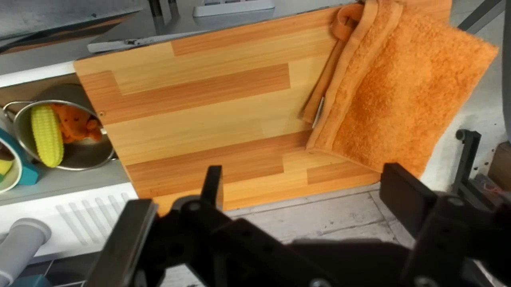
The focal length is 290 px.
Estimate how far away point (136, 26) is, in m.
0.38
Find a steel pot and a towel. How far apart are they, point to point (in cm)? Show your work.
Steel pot: at (88, 154), depth: about 43.0 cm
Towel: at (412, 64), depth: about 31.1 cm
Gap across the image: about 42.4 cm
Depth gap = 43.0 - 31.1 = 11.9 cm
Straight-line distance = sqrt(gap across the image^2 + depth gap^2) = sqrt(42.4^2 + 11.9^2) = 44.0 cm
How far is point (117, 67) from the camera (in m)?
0.30
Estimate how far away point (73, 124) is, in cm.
40.2
